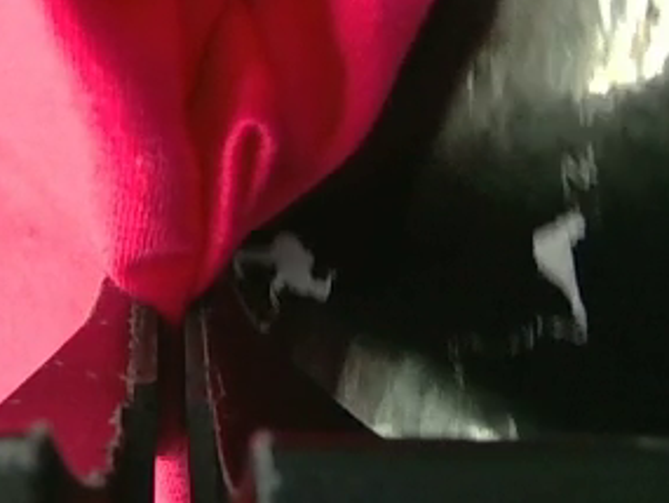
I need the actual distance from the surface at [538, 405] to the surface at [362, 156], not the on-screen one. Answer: Somewhere around 3.7 centimeters.
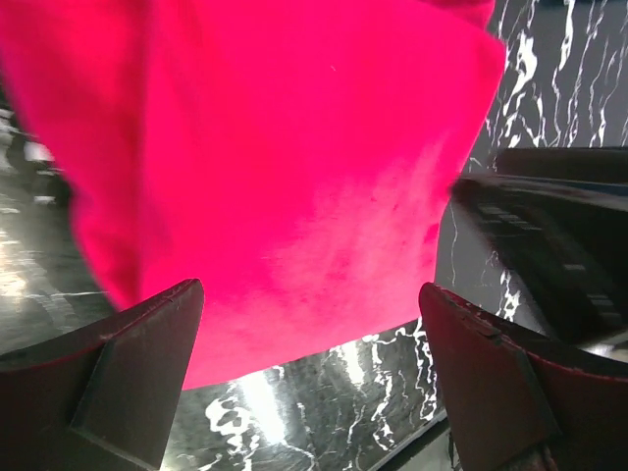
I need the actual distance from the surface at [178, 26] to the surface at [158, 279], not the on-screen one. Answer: Somewhere around 10.7 centimeters.
